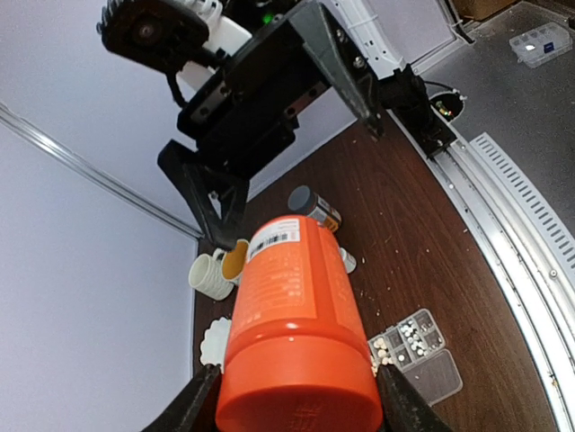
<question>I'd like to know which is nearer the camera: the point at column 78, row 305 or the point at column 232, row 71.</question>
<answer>the point at column 232, row 71</answer>
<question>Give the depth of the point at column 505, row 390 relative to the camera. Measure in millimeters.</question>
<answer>276 millimeters</answer>
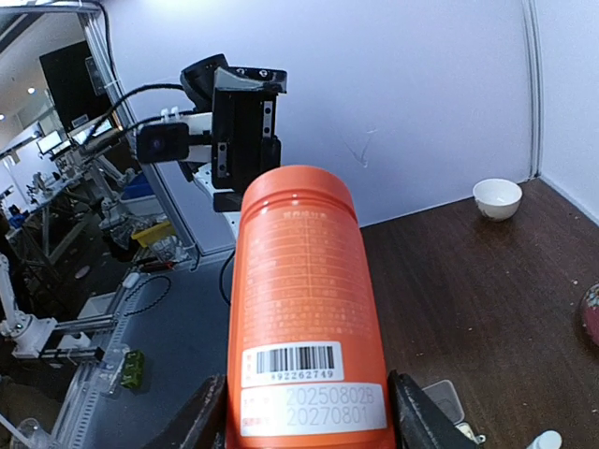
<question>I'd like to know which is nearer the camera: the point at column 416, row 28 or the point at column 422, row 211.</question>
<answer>the point at column 416, row 28</answer>
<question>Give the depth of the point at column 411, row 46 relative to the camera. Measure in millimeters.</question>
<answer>611 millimeters</answer>
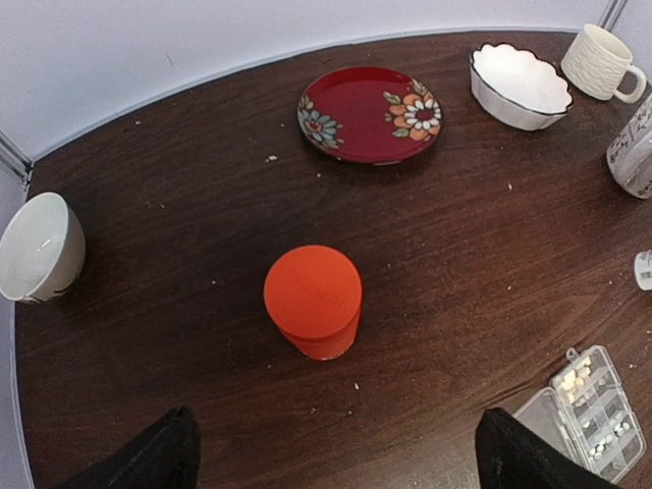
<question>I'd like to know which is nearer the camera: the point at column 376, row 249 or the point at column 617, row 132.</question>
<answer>the point at column 376, row 249</answer>
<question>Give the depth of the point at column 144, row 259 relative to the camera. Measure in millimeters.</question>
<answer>304 millimeters</answer>
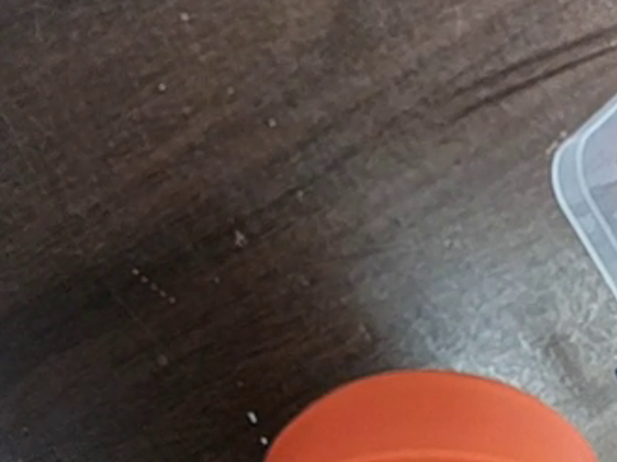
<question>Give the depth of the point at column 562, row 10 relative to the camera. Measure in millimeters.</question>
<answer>136 millimeters</answer>
